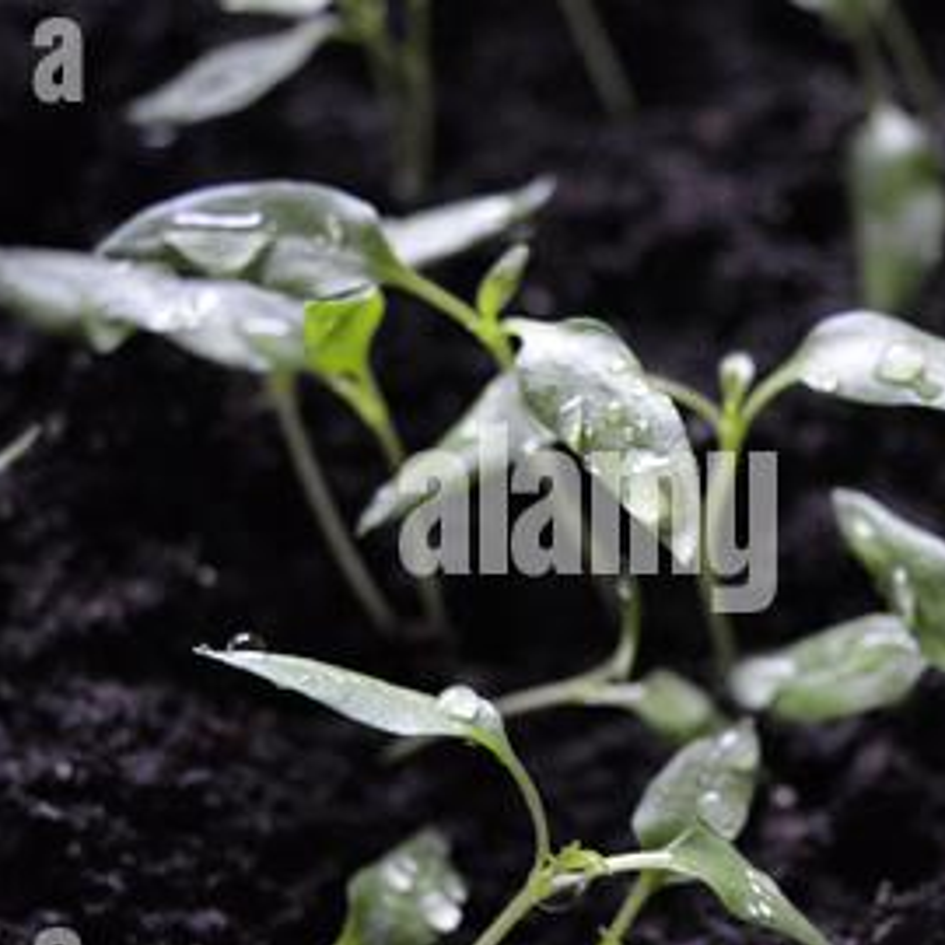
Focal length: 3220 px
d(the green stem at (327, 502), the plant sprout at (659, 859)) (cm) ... 6.5
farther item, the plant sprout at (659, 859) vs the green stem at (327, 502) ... green stem
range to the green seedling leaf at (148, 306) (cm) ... 28.6
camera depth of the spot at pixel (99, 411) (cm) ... 30.7
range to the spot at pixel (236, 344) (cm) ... 28.8
